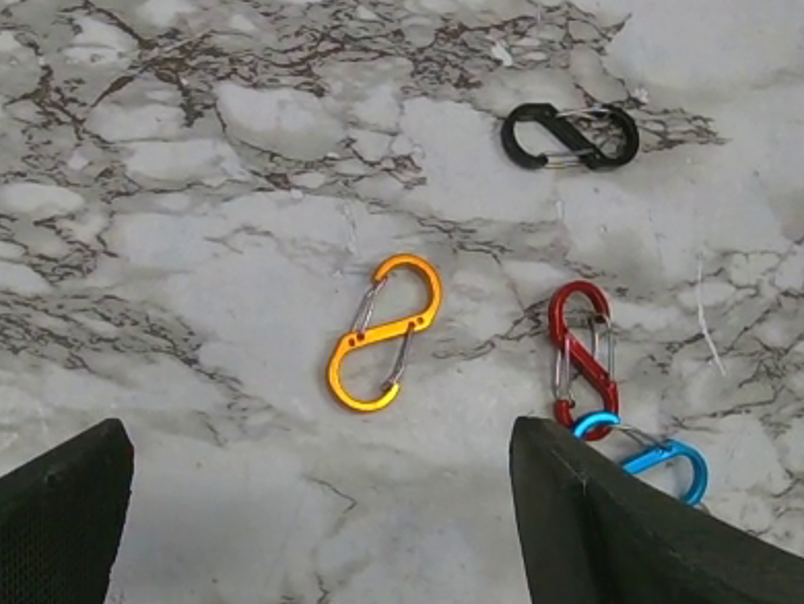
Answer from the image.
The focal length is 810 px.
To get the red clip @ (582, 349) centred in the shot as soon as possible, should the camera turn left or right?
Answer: Right.
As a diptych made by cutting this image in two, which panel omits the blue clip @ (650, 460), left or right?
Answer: Left.
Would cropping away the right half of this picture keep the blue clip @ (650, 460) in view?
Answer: No.
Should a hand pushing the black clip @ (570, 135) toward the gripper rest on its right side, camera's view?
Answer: Yes.
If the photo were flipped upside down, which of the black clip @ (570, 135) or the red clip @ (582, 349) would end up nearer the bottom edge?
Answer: The black clip.
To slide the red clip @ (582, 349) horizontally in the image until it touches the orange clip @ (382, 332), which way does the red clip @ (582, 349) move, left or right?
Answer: Left.
